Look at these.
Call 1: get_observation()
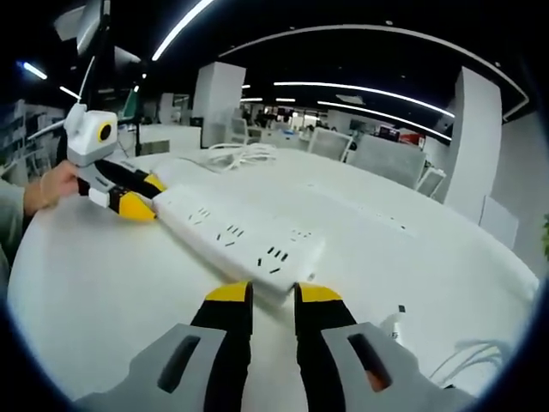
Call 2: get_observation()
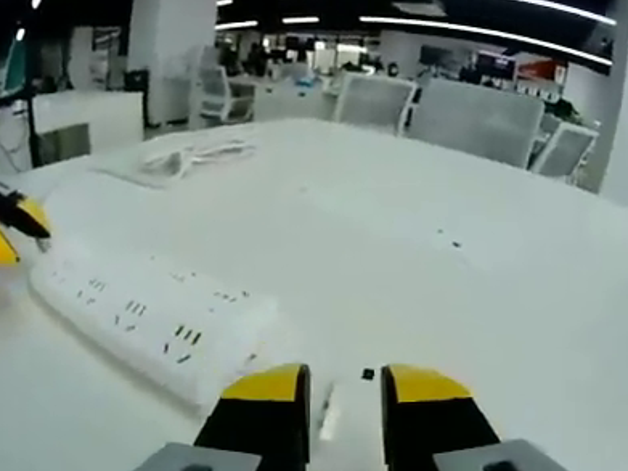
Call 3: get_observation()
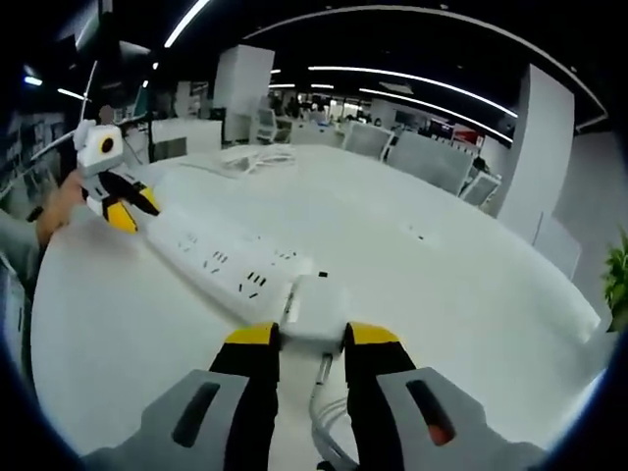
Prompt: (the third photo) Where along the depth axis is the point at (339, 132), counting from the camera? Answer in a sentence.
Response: It's about 93.2 in away.

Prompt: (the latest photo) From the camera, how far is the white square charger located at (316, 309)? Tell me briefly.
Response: 4.3 in or so.

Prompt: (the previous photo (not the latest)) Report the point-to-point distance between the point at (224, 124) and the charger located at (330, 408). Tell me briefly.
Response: Around 130.5 in, point to point.

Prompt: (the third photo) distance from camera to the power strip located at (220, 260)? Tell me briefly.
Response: Roughly 7.0 in.

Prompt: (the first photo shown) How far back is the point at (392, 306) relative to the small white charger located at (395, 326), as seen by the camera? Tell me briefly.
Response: 1.9 in.

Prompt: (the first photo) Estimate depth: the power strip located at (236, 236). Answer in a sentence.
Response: The power strip located at (236, 236) sits about 6.1 in away.

